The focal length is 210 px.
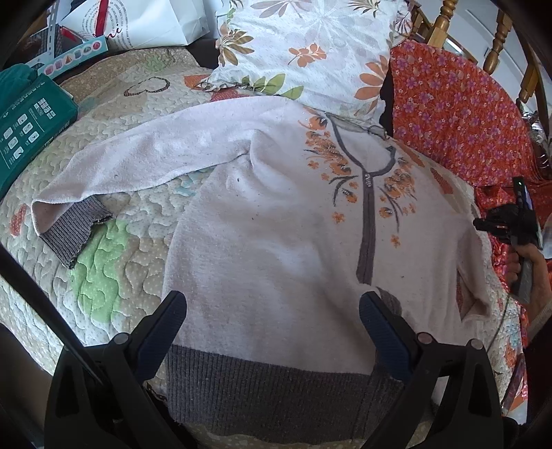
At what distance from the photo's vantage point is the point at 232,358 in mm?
139

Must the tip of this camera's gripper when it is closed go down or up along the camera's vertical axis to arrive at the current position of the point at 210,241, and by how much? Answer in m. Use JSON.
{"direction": "up", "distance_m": 0.026}

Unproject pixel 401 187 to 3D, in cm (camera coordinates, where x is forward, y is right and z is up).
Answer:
(31.3, 22.2, 7.6)

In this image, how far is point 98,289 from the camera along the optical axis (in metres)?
0.13

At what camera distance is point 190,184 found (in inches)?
9.11

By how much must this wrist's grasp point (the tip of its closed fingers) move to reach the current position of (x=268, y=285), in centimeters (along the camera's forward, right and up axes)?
(5.0, -0.4, -1.2)

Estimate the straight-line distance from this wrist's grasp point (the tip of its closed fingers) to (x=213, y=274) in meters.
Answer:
0.07

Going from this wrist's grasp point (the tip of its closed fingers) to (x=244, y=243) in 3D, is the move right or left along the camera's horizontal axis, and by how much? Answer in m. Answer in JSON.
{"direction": "left", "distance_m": 0.026}

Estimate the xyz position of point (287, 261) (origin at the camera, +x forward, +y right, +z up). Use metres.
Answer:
(0.196, 0.014, -0.028)

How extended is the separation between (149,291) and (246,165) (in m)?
0.18

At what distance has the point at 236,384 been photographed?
0.13 meters

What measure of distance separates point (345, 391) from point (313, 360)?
44mm

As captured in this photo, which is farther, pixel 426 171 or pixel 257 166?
pixel 426 171

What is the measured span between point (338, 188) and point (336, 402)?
0.26 meters

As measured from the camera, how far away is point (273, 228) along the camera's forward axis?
21.3cm

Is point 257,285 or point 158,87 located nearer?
point 257,285

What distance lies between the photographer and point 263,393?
0.13 meters

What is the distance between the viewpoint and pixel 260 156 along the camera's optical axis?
0.850 feet

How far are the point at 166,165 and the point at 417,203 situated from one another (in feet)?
1.27

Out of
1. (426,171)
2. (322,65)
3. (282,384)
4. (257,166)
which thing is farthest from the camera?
(426,171)

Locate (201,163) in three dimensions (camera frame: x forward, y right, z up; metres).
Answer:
(0.247, -0.090, 0.086)

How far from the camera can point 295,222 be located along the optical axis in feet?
0.73

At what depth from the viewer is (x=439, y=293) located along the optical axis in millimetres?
218

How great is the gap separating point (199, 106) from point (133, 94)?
18.7cm

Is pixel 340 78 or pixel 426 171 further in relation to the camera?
pixel 426 171

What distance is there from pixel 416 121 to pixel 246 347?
2.155ft

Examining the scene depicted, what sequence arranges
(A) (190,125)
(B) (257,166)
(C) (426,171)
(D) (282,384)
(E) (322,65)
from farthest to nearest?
(C) (426,171)
(E) (322,65)
(A) (190,125)
(B) (257,166)
(D) (282,384)
